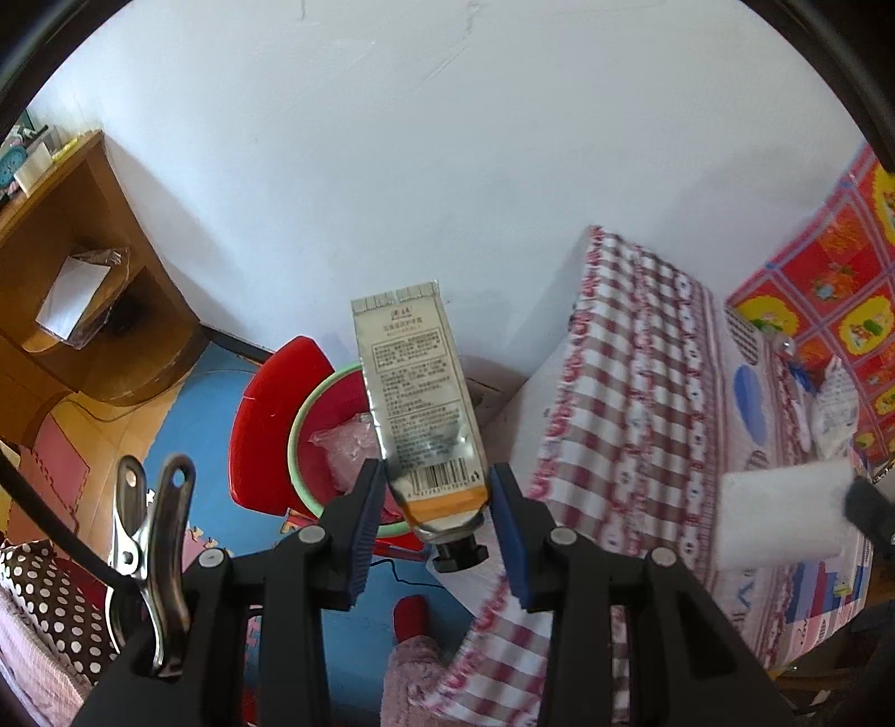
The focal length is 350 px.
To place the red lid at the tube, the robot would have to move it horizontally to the right in the image.
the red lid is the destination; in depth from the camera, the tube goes farther
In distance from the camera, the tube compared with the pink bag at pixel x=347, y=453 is closer.
